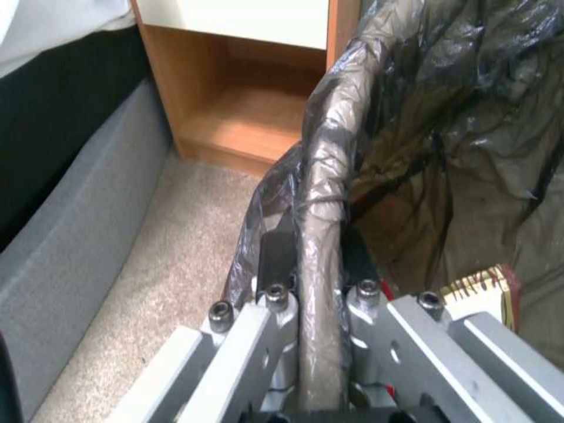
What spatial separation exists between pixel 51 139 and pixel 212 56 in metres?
0.439

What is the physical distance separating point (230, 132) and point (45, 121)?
14.37 inches

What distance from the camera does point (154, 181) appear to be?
704 millimetres

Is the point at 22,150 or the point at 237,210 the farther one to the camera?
the point at 237,210

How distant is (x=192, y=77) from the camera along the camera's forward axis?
2.373ft

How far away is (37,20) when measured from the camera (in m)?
0.389

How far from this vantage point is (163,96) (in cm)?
64.1

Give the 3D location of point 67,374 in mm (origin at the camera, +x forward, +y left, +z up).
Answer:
(531, 403, -227)

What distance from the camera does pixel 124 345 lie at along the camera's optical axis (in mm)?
554

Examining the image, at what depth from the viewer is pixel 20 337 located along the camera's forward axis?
44.3 centimetres

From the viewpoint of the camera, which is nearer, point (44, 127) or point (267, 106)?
point (44, 127)

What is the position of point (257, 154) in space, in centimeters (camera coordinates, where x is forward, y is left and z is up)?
(67.2, 5.8, 10.3)

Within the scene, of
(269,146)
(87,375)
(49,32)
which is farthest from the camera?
(269,146)

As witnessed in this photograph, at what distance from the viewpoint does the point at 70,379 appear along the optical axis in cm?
52.7

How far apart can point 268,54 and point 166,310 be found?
23.53 inches

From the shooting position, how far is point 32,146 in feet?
1.430

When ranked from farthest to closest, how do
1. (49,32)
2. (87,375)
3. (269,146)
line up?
(269,146), (87,375), (49,32)

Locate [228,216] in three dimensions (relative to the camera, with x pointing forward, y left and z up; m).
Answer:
(0.682, 0.128, -0.006)

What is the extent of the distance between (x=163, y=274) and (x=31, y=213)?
24.1 cm

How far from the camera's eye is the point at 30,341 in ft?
1.504

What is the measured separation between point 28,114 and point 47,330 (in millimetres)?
269

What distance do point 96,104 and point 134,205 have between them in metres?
0.178

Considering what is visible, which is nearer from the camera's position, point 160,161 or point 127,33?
point 127,33
